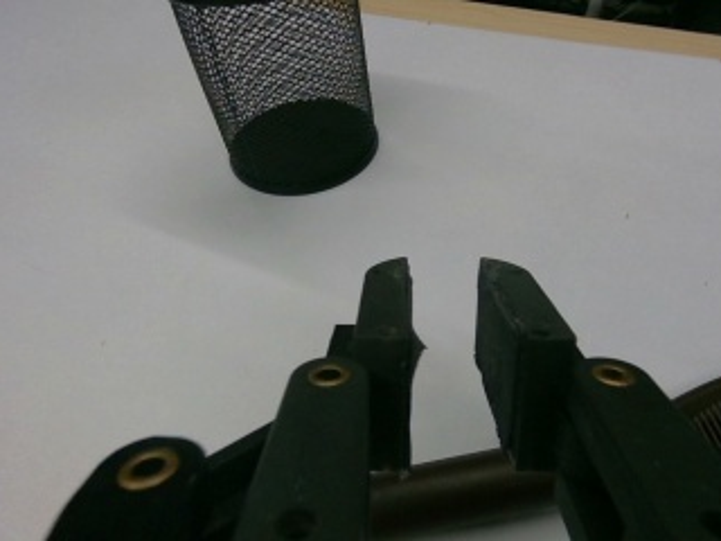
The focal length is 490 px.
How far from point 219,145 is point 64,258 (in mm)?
101

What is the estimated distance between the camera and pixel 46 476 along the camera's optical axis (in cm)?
17.4

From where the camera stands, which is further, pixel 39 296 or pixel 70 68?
pixel 70 68

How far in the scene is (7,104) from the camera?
35.0 cm

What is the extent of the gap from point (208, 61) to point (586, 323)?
187 mm

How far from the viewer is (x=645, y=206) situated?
21.9cm

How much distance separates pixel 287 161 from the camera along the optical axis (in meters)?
0.240

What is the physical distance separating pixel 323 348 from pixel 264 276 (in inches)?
1.91

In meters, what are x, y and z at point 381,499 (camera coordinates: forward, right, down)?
(0.134, 0.006, 0.063)

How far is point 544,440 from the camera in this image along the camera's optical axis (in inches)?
3.06

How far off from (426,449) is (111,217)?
198 mm

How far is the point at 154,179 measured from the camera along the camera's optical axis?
27.7 cm

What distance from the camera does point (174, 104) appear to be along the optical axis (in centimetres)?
32.8

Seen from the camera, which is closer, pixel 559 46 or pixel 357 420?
pixel 357 420

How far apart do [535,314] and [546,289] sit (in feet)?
0.415

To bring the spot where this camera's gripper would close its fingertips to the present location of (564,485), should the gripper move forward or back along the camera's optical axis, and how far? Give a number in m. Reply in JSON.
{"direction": "back", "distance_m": 0.040}

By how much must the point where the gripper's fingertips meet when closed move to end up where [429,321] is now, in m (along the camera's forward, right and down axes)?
(0.083, 0.009, 0.014)

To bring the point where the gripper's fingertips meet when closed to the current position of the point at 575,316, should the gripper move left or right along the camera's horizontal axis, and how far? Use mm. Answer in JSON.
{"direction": "right", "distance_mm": 66}

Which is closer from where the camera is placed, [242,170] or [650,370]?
[650,370]

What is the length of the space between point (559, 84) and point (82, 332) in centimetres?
29.0

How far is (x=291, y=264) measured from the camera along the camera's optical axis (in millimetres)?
223

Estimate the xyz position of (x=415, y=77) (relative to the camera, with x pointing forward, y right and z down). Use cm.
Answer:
(31.8, 3.6, -12.6)

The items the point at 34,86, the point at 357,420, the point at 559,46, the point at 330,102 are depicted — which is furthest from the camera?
the point at 34,86

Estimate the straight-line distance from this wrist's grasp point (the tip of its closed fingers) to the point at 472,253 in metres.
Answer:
0.109

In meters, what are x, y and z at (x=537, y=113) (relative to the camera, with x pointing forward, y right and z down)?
(0.276, 0.103, -0.091)

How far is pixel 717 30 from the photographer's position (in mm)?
742

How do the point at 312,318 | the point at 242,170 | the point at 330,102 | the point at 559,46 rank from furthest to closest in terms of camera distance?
the point at 559,46
the point at 242,170
the point at 330,102
the point at 312,318
